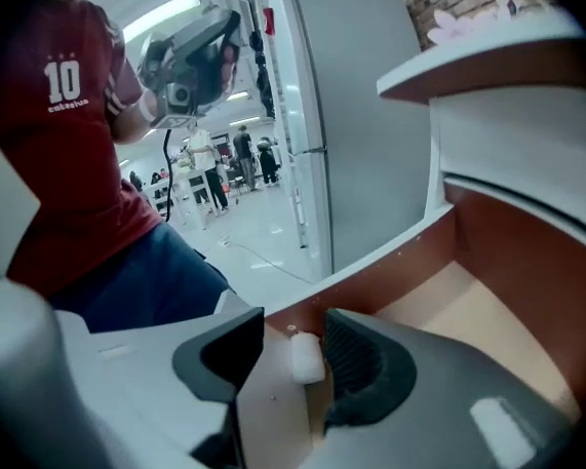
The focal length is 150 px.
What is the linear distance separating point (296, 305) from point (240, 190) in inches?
148.91

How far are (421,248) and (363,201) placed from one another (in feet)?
1.432

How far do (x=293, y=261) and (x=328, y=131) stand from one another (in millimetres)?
890

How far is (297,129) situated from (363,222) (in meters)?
0.450

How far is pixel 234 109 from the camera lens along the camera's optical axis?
3963mm

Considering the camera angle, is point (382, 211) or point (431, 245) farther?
point (382, 211)

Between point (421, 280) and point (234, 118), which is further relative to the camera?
point (234, 118)

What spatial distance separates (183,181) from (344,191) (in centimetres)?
212.1

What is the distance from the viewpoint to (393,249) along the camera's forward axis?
14.2 cm

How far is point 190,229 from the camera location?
7.477 ft

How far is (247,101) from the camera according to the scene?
3858mm

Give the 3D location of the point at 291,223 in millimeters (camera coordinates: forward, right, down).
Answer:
(1638, -11, -120)

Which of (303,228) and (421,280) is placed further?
(303,228)

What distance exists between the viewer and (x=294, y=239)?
1.371 meters

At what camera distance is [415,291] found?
0.172 m

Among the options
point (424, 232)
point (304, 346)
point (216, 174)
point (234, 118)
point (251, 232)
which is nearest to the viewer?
point (424, 232)

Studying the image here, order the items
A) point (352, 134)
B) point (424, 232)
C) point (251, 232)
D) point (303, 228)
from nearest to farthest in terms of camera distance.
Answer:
point (424, 232), point (352, 134), point (303, 228), point (251, 232)

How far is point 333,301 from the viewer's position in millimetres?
168

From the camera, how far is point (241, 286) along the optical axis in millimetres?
1030

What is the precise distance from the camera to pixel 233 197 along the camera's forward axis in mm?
3268

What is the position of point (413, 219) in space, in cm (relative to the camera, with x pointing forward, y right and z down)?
(60.0, 54.4, -6.9)

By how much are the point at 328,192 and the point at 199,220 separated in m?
2.162

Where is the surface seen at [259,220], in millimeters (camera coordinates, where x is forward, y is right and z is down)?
(1906, -422, -179)
